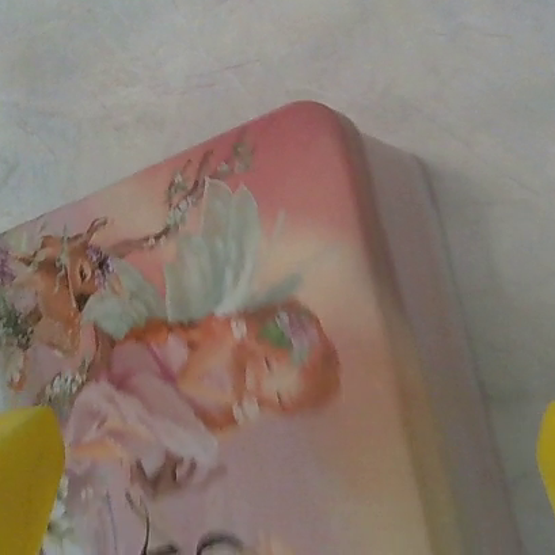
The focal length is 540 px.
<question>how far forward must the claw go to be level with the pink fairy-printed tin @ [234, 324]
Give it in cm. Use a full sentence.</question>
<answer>The gripper's remaining advance to be level with the pink fairy-printed tin @ [234, 324] is 6.6 cm.</answer>
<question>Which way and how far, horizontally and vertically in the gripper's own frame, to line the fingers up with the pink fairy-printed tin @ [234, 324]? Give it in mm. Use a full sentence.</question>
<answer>To line the gripper up with the pink fairy-printed tin @ [234, 324] in its own frame, it should move 19 mm to the left and 25 mm down.</answer>
